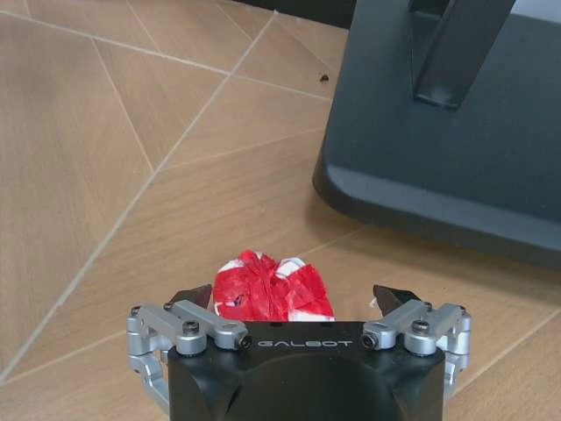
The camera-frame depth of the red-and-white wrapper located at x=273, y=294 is 22.5 cm.
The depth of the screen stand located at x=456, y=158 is 25.5 cm.
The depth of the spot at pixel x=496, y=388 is 24.0 cm.
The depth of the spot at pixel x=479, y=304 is 28.0 cm.
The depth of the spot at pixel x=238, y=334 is 12.1 cm.
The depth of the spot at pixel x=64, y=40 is 45.4 cm.
